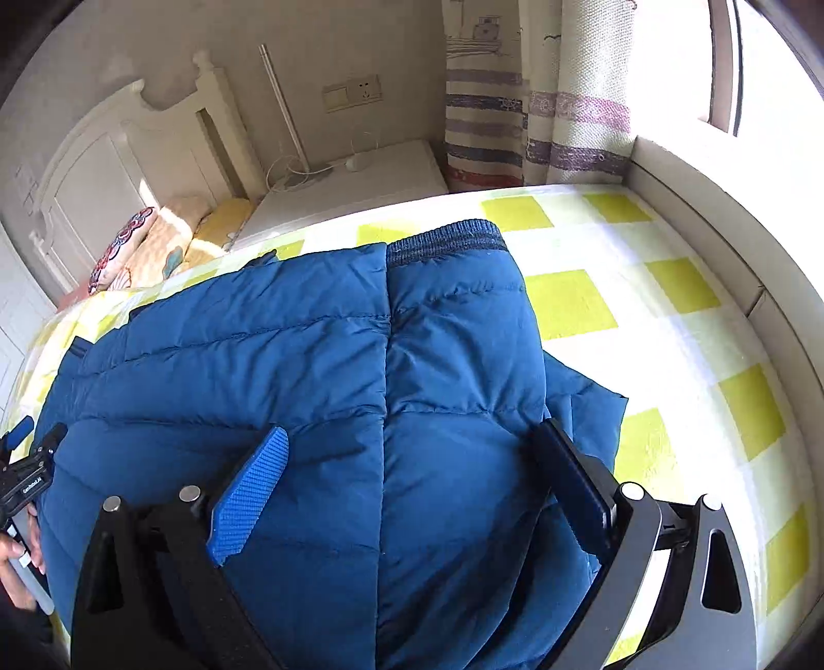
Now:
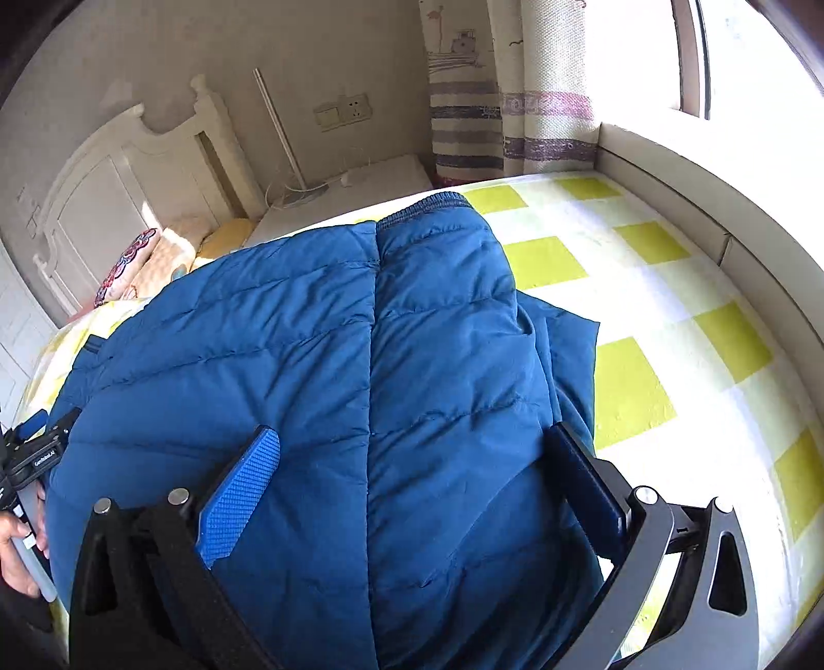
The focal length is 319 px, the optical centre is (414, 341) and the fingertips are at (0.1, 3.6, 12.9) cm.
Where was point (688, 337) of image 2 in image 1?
[710, 405]
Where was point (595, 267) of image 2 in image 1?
[624, 315]
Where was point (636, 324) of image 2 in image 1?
[662, 393]
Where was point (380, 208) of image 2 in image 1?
[390, 218]
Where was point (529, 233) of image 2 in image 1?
[554, 263]
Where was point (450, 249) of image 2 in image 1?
[474, 297]
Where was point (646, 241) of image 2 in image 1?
[677, 283]
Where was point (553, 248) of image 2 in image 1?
[581, 285]
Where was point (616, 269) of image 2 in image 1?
[645, 317]
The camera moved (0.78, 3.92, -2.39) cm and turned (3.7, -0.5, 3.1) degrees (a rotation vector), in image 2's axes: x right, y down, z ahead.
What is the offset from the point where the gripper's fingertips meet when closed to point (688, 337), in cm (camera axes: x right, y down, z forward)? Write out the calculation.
Match in image 1: (710, 405)
Lens distortion: too large to triangulate
Depth ≈ 14.1 cm
Right of the camera ≈ 16.8 cm
Down from the camera ≈ -0.2 cm
From the fingertips = (right, down, depth) - fingertips = (16.8, -0.2, 14.1) - (0.1, 3.6, 12.9) = (16.7, -3.8, 1.2) cm
Is that point where the fingertips would close? no
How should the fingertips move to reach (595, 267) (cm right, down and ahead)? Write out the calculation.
Match in image 1: (624, 315)
Lens distortion: too large to triangulate
Depth ≈ 19.6 cm
Right of the camera ≈ 12.8 cm
Down from the camera ≈ -5.3 cm
From the fingertips = (right, down, depth) - fingertips = (12.8, -5.3, 19.6) - (0.1, 3.6, 12.9) = (12.7, -8.9, 6.7) cm
Is that point where the fingertips would close? no
